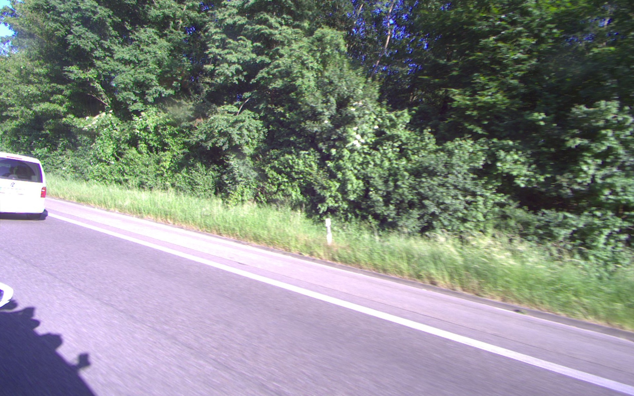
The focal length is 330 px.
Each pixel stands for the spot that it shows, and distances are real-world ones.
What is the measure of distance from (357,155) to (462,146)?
3.71 meters

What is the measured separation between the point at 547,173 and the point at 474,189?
6.65ft

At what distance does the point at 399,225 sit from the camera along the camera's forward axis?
1117 centimetres

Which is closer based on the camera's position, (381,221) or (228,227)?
(228,227)

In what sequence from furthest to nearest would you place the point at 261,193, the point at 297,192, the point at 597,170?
the point at 261,193
the point at 297,192
the point at 597,170

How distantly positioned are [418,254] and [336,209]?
5.12 metres

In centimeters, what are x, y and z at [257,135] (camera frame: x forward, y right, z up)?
(1582, -294, 333)

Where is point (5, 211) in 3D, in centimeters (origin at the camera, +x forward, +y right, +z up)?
(784, -753, -9)

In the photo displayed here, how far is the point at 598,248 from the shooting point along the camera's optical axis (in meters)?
8.85

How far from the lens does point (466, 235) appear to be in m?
10.2

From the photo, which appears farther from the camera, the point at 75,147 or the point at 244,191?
the point at 75,147

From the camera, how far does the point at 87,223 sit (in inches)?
407

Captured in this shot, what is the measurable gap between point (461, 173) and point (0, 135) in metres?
41.8

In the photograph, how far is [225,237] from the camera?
1112 centimetres

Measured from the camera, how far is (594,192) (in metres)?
9.36

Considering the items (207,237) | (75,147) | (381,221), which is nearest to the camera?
(207,237)

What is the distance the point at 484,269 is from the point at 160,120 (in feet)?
59.5

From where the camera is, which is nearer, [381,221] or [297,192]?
[381,221]

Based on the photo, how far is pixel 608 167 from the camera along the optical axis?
8874 millimetres

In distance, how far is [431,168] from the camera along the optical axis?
419 inches

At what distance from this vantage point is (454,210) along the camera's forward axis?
36.0 ft

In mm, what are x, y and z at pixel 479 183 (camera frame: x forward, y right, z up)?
(10379, 5134, 720)

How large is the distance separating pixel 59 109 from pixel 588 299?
2940 centimetres
